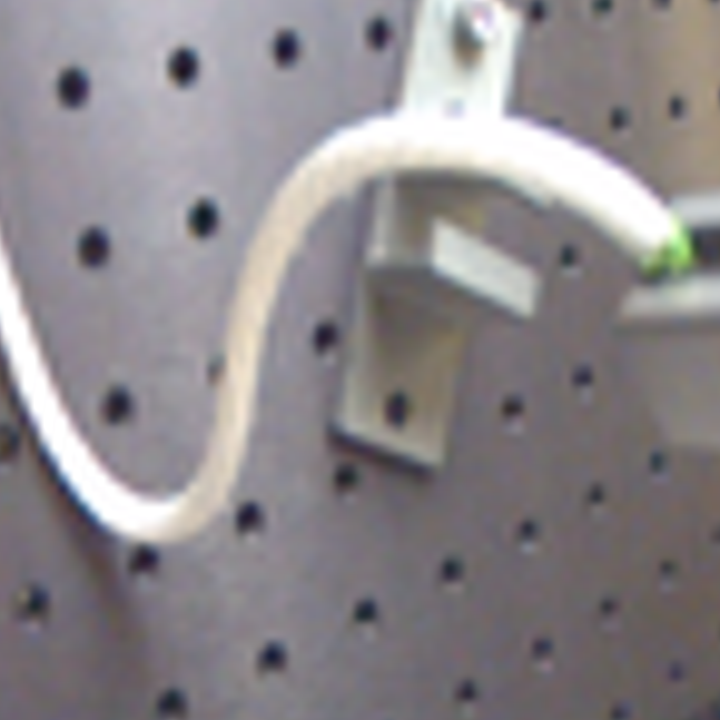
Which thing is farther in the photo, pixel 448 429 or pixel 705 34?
pixel 705 34

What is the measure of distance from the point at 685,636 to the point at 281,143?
0.545 ft

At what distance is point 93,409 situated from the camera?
0.674 feet

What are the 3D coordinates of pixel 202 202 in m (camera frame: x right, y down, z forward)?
(-0.034, -0.025, 0.222)

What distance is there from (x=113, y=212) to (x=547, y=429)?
0.121m

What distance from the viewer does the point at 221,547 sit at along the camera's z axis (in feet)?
0.722

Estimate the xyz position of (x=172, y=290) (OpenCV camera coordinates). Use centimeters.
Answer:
(-3.9, -1.1, 21.4)

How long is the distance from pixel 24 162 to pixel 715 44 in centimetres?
20.6

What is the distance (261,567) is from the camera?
0.739 ft

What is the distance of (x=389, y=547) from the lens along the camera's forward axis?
242 millimetres

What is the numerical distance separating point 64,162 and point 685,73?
0.182m

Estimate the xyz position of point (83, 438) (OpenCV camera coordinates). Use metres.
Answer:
(-0.056, 0.012, 0.205)

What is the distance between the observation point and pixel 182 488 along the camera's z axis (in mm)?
216

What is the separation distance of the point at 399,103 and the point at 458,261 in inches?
1.57

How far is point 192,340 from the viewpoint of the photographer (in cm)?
21.6

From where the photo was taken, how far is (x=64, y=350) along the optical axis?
0.202m

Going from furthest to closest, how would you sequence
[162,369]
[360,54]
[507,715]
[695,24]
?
[695,24]
[507,715]
[360,54]
[162,369]

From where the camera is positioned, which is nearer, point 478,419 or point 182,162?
point 182,162

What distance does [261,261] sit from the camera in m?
0.151

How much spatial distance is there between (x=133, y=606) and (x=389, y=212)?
0.086m

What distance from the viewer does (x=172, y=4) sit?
0.695ft

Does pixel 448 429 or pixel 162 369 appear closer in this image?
pixel 162 369

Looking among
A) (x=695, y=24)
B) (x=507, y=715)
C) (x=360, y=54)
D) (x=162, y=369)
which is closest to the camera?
(x=162, y=369)
